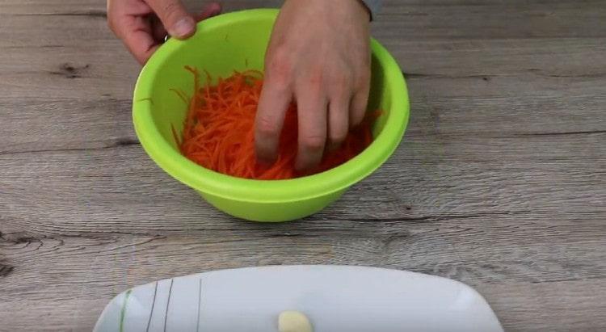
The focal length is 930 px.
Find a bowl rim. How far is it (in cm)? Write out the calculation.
Position in the image: (266, 186)
Edge pixels: (135, 123), (399, 142)
Size in pixels = √((399 - 135)² + (142 - 123)²) = 265 px
Actual size ≈ 22.8 cm
Distance = focal length × actual size / size in pixels = 930 × 22.8 / 265 = 80.0 cm
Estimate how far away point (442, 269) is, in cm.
86.9
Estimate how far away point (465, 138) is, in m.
0.998
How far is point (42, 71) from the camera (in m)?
1.061
